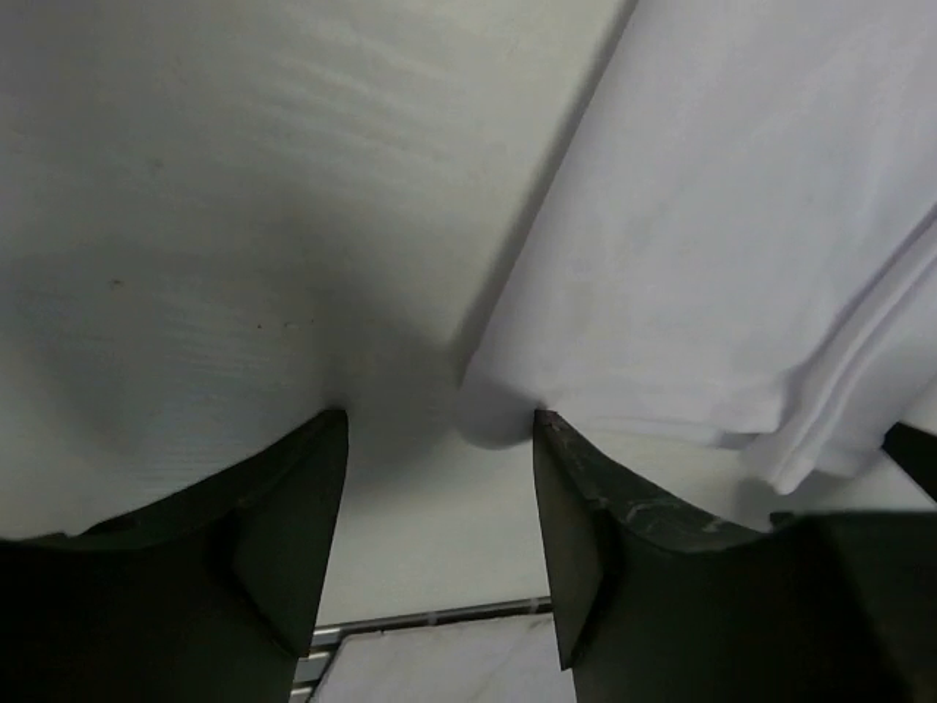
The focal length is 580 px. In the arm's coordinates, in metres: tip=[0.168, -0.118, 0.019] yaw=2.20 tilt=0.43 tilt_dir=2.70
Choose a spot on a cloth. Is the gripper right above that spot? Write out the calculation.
Cloth: pixel (723, 274)
Where the gripper would land: (423, 394)
Error right in the picture: about 0.092 m
Error up in the picture: about 0.020 m
Picture right, in the arm's axes = (cos(yaw), sin(yaw)) = (cos(2.20), sin(2.20)) = (-0.589, 0.808)
Picture up, in the arm's axes = (-sin(yaw), cos(yaw)) = (-0.808, -0.589)
Move = error right * picture right + error up * picture up = 0.092 * (-0.589, 0.808) + 0.020 * (-0.808, -0.589) = (-0.070, 0.063) m
Goal = tip + move = (0.168, -0.118) + (-0.070, 0.063) = (0.098, -0.055) m
Distance to move = sqrt((-0.070)^2 + 0.063^2) = 0.094 m
Lined up (within 0.02 m)? 0.094 >= 0.02, so no
